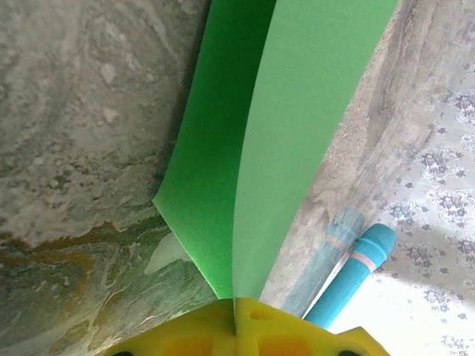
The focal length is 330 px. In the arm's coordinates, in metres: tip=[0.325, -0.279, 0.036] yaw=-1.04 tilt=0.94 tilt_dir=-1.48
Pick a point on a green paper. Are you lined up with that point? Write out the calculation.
Green paper: at (321, 53)
Where the gripper would land if lowered vertically: (179, 275)
Gap right in the image ≈ 0.061 m
Gap up in the image ≈ 0.050 m
Image right, in the arm's axes = (cos(yaw), sin(yaw)) = (cos(-1.04), sin(-1.04)) = (0.506, -0.862)
Image up, in the arm's axes = (-sin(yaw), cos(yaw)) = (0.862, 0.506)
Move = gap right × image right + gap up × image up = 0.061 × (0.506, -0.862) + 0.050 × (0.862, 0.506) = (0.074, -0.027) m
New position = tip + move = (0.325, -0.279) + (0.074, -0.027) = (0.399, -0.306) m
Distance to move = √(0.074² + (-0.027)²) = 0.079 m
Lined up (within 0.02 m)? 0.079 ≥ 0.02, so no
